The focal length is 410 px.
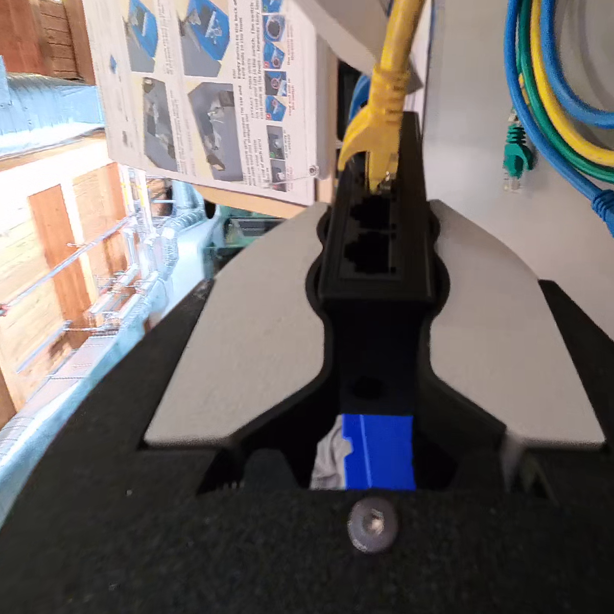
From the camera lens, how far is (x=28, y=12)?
11.265 feet

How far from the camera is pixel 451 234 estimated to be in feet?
0.334

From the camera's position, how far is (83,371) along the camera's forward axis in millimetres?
4195

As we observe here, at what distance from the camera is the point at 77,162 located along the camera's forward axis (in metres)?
3.848

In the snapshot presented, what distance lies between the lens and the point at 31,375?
441.4 cm

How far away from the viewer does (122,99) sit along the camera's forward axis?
0.633 metres

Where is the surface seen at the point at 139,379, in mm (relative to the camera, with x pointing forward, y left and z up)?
(80, 27, -11)

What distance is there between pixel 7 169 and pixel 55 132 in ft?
1.289

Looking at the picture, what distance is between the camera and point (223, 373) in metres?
0.078

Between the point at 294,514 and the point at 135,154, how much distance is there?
28.22 inches

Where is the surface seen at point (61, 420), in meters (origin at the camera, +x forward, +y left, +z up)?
(3.841, 1.843, -0.820)

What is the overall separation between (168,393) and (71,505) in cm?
1.8

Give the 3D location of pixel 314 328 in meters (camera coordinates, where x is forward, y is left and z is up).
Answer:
(0.083, -0.003, -0.003)

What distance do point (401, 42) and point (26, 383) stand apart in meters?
4.978

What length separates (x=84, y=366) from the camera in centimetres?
423.9

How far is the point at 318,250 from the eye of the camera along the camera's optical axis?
0.103 meters

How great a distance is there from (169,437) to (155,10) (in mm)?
613

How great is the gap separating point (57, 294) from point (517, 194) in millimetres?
5149
